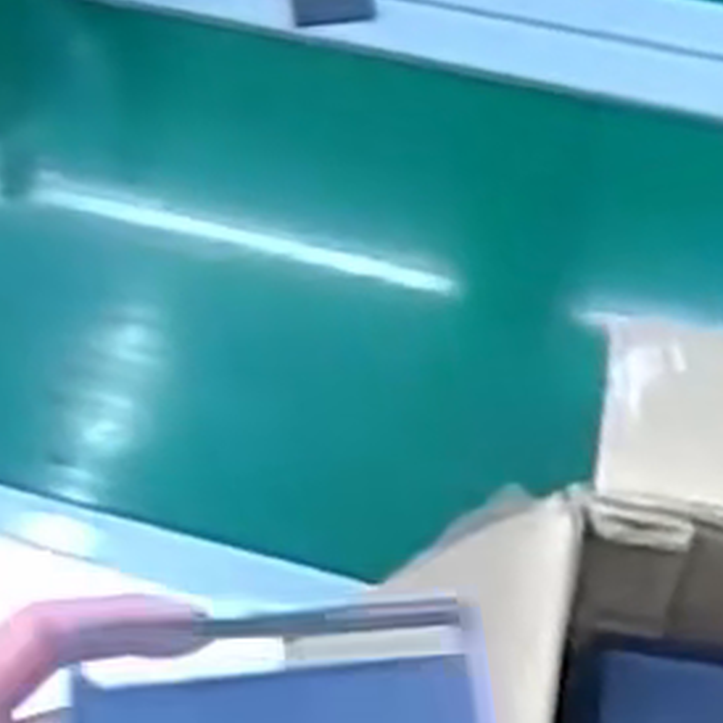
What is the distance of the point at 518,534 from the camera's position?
0.505m

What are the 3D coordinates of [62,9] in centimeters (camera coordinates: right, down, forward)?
(-18.0, -21.1, 98.2)

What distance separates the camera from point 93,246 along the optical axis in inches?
74.50

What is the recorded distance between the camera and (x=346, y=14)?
0.935 meters

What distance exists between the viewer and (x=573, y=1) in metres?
0.950

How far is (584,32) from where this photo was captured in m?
0.939

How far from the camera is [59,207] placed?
1.864 meters

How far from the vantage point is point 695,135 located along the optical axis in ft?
3.056

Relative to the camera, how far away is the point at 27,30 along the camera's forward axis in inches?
40.39

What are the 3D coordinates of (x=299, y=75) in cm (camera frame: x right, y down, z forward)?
(-3.8, -17.5, 101.2)

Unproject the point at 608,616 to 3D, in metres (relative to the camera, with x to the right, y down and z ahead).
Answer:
(0.079, 0.081, 0.558)

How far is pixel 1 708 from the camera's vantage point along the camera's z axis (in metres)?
0.402
